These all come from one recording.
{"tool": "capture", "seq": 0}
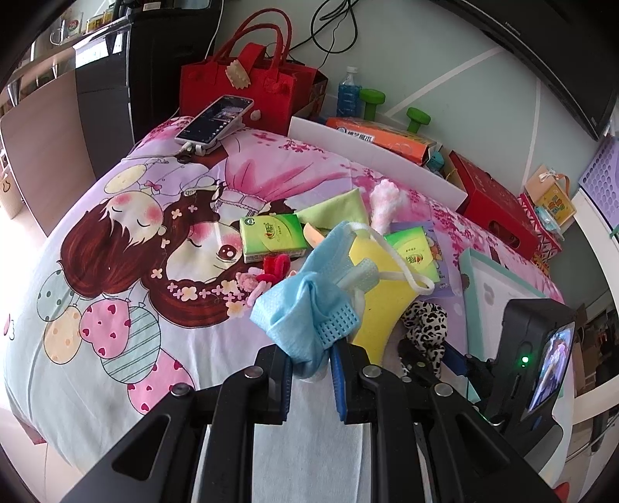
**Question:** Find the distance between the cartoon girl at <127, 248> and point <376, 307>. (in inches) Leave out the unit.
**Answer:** 10.2

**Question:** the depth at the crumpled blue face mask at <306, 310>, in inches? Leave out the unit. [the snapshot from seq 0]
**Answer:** 3.8

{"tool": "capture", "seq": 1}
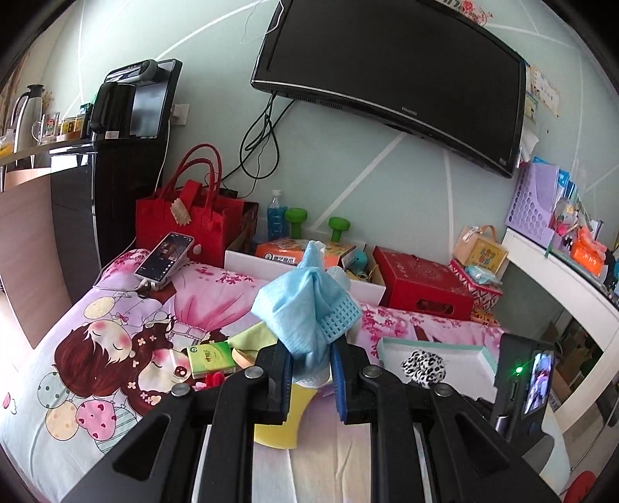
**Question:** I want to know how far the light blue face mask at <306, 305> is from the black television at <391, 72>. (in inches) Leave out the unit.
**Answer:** 28.0

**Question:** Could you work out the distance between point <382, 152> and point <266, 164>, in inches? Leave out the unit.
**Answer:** 15.6

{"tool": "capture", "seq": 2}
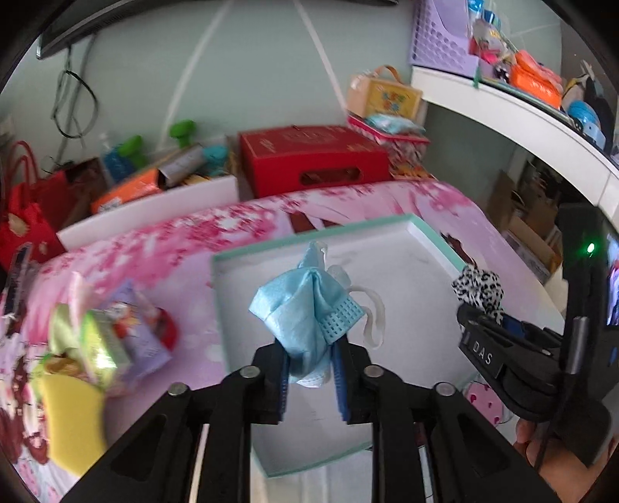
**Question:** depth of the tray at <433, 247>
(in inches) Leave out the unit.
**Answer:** 12.2

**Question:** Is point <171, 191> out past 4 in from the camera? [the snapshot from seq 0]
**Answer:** Yes.

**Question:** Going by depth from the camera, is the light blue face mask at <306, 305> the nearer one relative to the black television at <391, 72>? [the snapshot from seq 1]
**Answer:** Yes.

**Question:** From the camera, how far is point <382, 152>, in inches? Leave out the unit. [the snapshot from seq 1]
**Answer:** 28.3

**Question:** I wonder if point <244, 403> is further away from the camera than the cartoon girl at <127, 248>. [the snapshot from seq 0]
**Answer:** No.

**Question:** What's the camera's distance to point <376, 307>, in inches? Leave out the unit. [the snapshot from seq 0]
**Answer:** 7.5

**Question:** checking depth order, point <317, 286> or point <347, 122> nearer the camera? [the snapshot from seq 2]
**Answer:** point <317, 286>

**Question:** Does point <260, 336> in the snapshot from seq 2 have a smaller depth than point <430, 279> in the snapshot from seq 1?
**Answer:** Yes.

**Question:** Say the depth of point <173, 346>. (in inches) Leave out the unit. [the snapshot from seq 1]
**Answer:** 12.1

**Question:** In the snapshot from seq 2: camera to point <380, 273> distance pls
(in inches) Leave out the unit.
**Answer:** 11.2

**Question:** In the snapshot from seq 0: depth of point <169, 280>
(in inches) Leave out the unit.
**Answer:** 8.1

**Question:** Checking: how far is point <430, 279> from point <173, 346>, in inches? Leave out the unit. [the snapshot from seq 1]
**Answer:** 27.8

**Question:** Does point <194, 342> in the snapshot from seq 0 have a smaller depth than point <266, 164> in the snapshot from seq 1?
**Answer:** Yes.

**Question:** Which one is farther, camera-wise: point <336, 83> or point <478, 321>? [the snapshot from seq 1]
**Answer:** point <478, 321>

